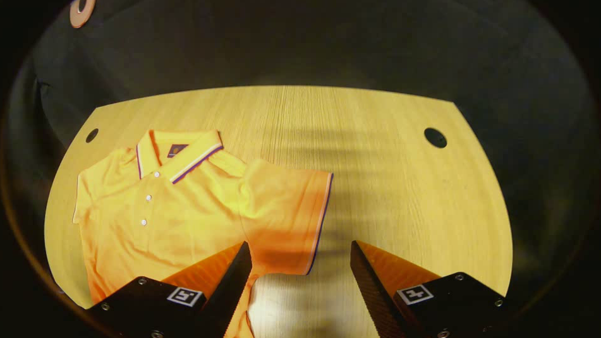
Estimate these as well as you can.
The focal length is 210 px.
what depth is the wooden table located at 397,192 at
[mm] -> About 260 millimetres.
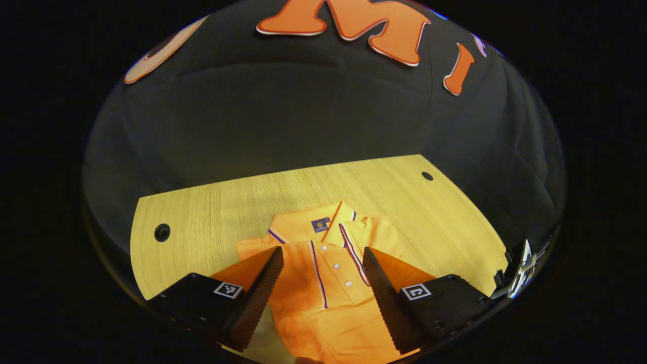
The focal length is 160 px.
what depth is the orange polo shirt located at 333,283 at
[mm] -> About 235 millimetres.
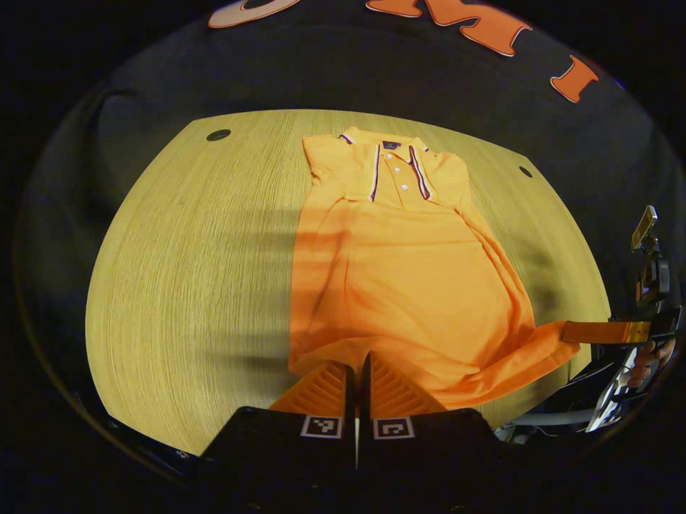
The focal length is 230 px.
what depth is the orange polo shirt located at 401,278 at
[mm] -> About 260 millimetres.
